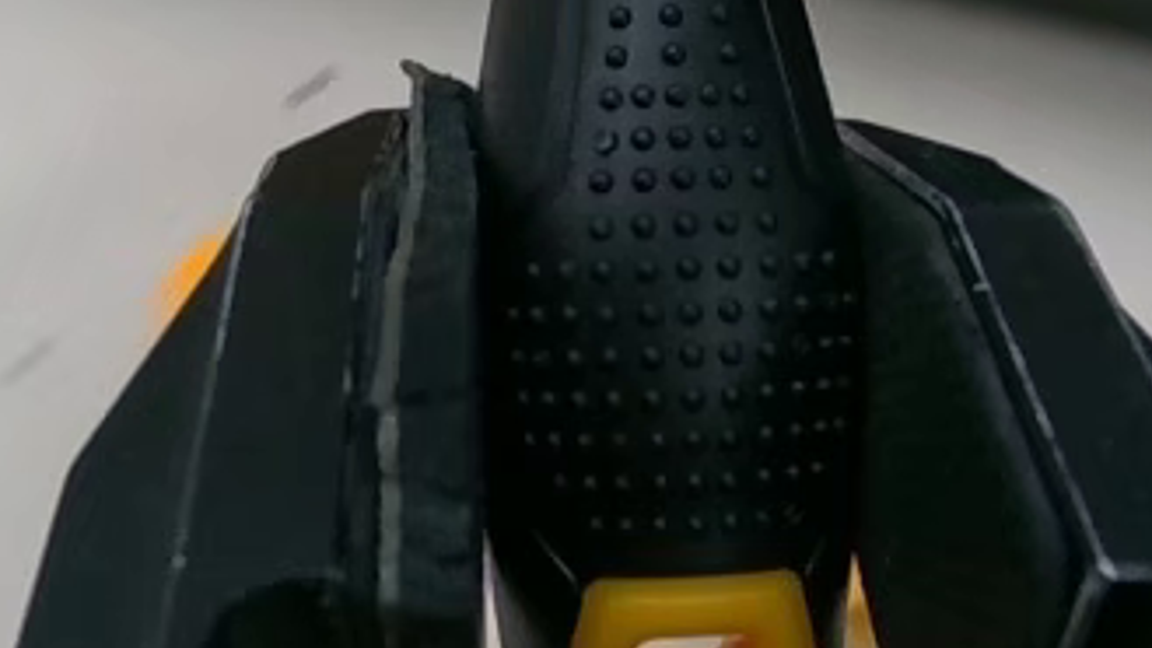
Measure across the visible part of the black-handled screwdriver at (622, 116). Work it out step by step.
Actual span ≈ 2.1 cm
Opposite edges: (481, 120), (831, 111)
Span in pixels = √((831 − 481)² + (120 − 111)²) = 350 px
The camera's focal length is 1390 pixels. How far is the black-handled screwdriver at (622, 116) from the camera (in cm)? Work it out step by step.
Distance = focal length × actual span / span in pixels = 1390 × 2.1 / 350 = 8.3 cm
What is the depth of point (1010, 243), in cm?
7.2
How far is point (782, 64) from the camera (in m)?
0.08
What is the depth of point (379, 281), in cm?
7.0
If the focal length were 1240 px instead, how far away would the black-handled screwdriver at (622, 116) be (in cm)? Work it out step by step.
Distance = focal length × actual span / span in pixels = 1240 × 2.1 / 350 = 7.4 cm
